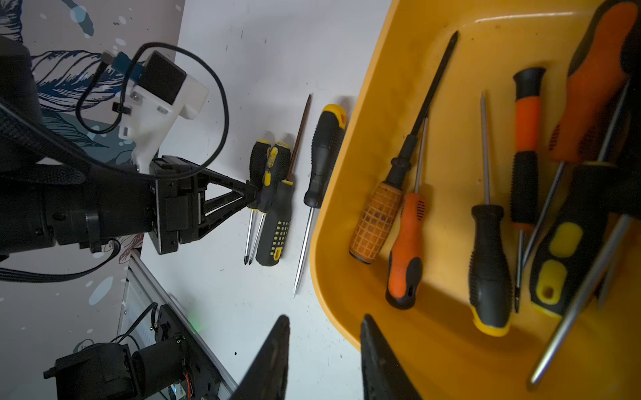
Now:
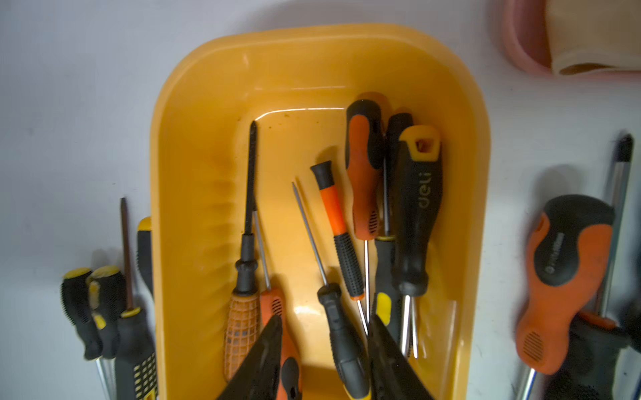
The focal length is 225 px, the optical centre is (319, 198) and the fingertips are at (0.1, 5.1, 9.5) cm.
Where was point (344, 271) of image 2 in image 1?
[514, 194]
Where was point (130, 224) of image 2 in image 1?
[307, 117]
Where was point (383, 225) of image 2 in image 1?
[599, 147]
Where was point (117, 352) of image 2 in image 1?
[270, 206]
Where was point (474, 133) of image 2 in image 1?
out of view
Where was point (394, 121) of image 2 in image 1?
out of view
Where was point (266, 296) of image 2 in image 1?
[413, 195]
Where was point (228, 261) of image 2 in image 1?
[384, 157]
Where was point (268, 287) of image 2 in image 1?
[415, 191]
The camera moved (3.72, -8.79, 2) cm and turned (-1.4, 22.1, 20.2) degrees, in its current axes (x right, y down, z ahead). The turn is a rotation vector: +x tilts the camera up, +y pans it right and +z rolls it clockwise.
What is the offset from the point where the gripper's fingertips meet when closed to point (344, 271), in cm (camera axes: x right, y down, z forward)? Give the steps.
Same point in image 1: (514, 194)
Lens distortion: small
Corrected for the turn = (514, 194) rotated by (1.4, -22.1, -20.2) degrees = (387, 149)
Disparity in y = 149 - 271 = -122 px
Pixels from centre = 149 - 198 = -49 px
Depth = (focal length · move down - pixels from centre · move ahead) / disparity = (225 · (-8.79) - (-49) · 2) / (-122) = (-1977.75 - (-98)) / (-122) = -1879.75 / (-122) = 15.4 cm
Right of the camera ≈ 1.7 cm
Down from the camera ≈ 4.7 cm
From the fingertips = (right, down, depth) - fingertips = (1.7, 4.7, 15.4) - (0.1, 5.1, 9.5) = (1.6, -0.4, 5.9) cm
Between the fingers? no
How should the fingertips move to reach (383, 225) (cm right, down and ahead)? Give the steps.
Same point in image 1: (599, 147)
Lens distortion: small
Corrected for the turn = (599, 147) rotated by (1.4, -22.1, -20.2) degrees = (423, 100)
Disparity in y = 100 - 225 = -125 px
Pixels from centre = 100 - 198 = -98 px
Depth = (focal length · move down - pixels from centre · move ahead) / disparity = (225 · (-8.79) - (-98) · 2) / (-125) = (-1977.75 - (-196)) / (-125) = -1781.75 / (-125) = 14.3 cm
Right of the camera = (x - centre x) · depth / focal length = (383 - 319) · 14.3 / 225 = 4.1 cm
Down from the camera = (y - centre y) · depth / focal length = (225 - 198) · 14.3 / 225 = 1.7 cm
From the fingertips = (right, down, depth) - fingertips = (4.1, 1.7, 14.3) - (0.1, 5.1, 9.5) = (4.0, -3.4, 4.8) cm
Between the fingers? no
